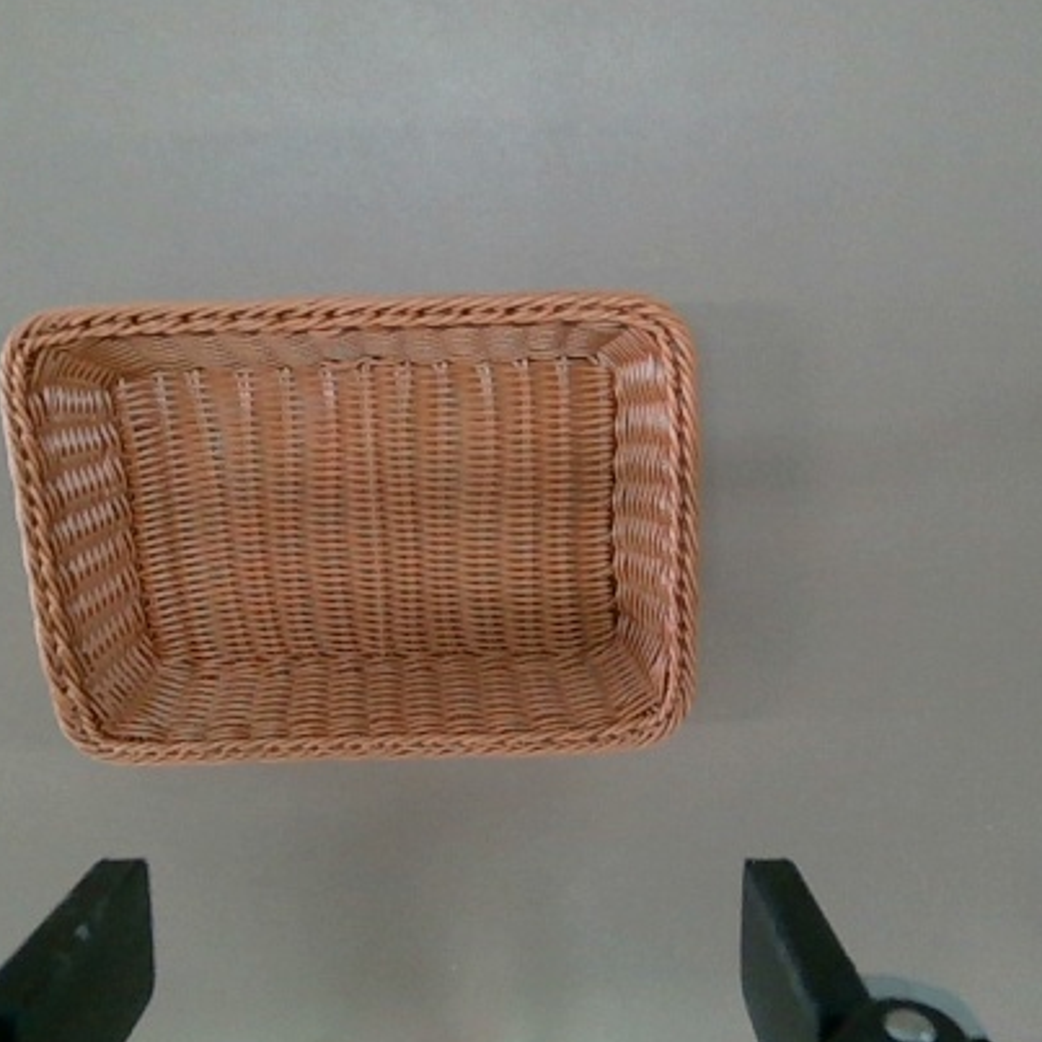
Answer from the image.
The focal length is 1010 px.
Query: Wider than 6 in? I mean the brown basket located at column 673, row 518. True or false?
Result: true
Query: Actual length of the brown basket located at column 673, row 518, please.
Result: 33.9 cm
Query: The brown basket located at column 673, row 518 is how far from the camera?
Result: 50.8 cm
